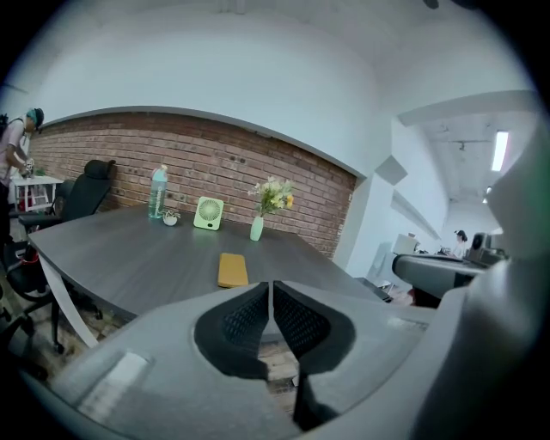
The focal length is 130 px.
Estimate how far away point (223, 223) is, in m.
0.821
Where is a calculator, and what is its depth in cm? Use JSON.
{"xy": [233, 269], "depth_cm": 34.4}
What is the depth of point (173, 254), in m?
0.337
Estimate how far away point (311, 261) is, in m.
0.582
